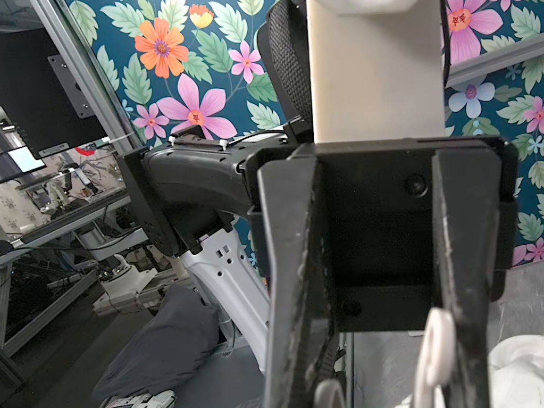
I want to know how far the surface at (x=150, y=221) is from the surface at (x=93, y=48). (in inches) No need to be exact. About 15in.
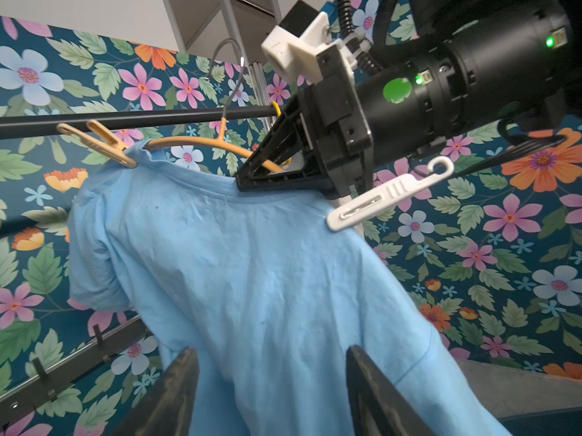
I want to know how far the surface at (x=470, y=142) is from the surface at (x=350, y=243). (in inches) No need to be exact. About 23in.
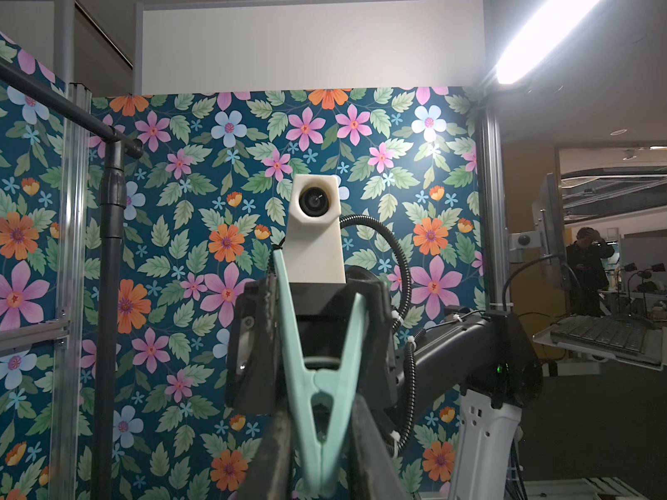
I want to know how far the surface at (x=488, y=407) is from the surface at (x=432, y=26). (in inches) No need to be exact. About 34in.
